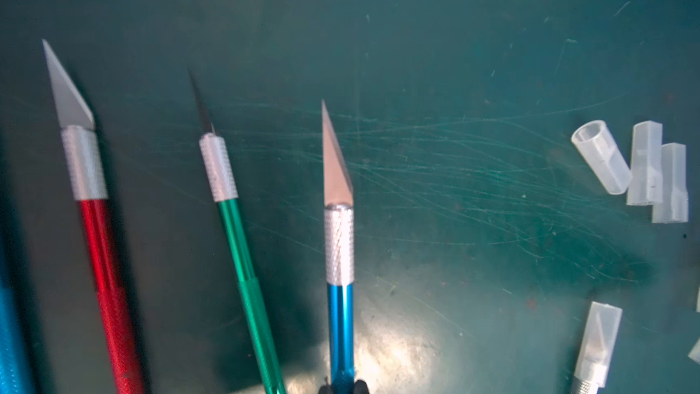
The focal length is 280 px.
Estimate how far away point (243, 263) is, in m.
0.099
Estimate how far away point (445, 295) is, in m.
0.125
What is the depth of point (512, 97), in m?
0.123
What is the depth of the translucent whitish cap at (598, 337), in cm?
13.8
